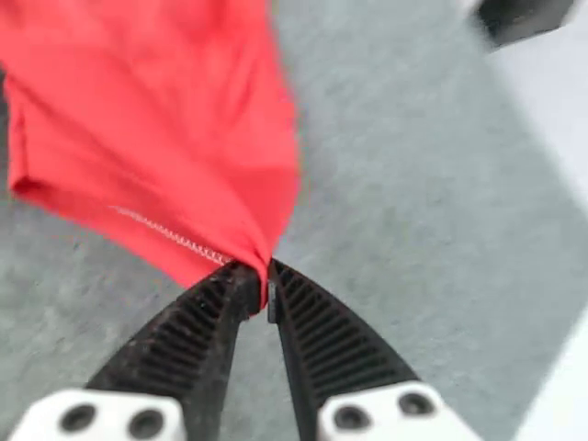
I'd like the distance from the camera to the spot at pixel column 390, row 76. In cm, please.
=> 38 centimeters
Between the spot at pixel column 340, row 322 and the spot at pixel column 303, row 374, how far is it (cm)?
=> 2 centimeters
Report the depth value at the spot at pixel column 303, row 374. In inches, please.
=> 4 inches
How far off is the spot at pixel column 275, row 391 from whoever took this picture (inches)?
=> 14 inches
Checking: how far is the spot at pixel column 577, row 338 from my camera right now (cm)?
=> 51 centimeters
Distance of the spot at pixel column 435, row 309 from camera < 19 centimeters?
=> No
